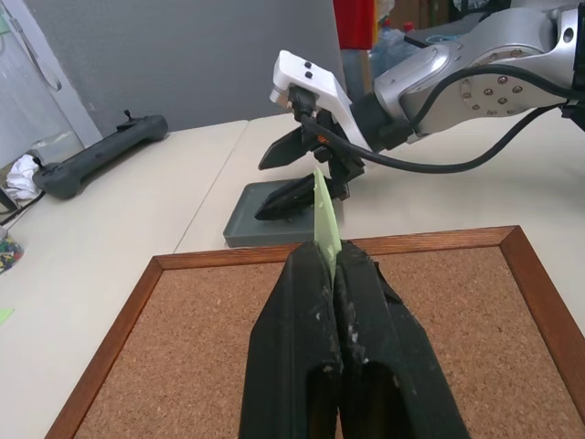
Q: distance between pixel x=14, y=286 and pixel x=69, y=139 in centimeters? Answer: about 34.3 centimeters
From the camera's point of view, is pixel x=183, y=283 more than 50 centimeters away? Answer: no
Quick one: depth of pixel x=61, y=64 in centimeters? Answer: about 82.5 centimeters
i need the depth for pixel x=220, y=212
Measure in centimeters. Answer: about 39.0 centimeters
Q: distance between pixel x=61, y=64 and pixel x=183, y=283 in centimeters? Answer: about 81.2 centimeters
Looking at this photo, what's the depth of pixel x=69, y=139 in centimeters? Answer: about 62.2 centimeters
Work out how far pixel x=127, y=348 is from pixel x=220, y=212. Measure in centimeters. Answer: about 17.7 centimeters
